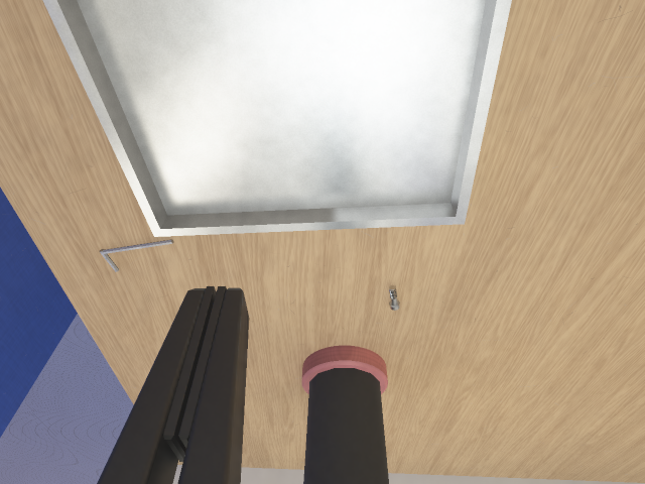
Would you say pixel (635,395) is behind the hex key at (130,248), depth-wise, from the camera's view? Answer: yes
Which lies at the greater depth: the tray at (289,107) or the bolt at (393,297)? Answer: the bolt
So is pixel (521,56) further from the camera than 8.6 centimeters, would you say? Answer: yes
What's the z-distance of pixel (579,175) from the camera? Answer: 25.7 centimeters
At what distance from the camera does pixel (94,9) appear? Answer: 19.7 centimeters
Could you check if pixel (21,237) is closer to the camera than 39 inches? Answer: yes
